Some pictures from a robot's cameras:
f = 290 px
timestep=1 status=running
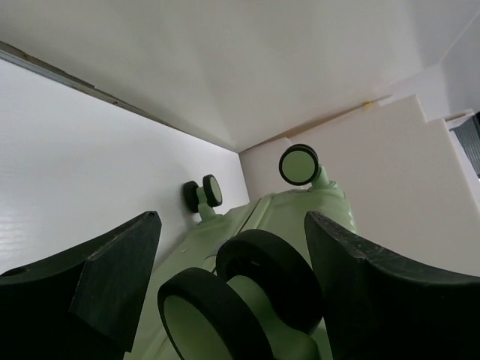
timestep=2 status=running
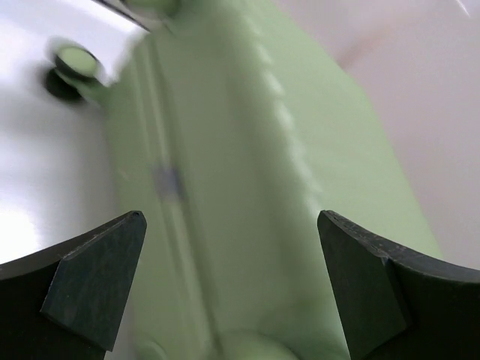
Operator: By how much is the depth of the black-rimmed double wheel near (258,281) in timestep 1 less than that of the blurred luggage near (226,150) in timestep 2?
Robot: 11.5 centimetres
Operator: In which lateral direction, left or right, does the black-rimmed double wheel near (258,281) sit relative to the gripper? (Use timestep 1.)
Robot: right
